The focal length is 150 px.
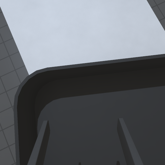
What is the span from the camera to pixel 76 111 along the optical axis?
0.228 meters

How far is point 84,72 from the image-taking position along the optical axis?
0.681 ft

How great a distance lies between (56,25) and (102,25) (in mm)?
76

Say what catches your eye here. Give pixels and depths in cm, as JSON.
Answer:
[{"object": "bin", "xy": [93, 111], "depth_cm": 22.8}]

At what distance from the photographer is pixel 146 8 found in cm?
25.6

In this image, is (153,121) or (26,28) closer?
(153,121)

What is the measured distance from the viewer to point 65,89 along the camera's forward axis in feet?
0.765

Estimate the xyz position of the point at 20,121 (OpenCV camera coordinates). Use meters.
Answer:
(-0.071, 0.045, 0.175)

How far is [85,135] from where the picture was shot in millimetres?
223

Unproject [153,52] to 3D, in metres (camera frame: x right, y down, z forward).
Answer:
(0.115, -0.048, 0.244)

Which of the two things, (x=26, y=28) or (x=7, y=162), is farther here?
(x=26, y=28)

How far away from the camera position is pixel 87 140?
222mm

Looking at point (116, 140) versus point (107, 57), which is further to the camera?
point (107, 57)

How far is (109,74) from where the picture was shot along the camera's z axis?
0.775 feet

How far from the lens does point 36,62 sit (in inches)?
9.58

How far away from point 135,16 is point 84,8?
3.36 inches

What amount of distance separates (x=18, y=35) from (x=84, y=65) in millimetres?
143

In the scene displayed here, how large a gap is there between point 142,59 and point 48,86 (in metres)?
0.138
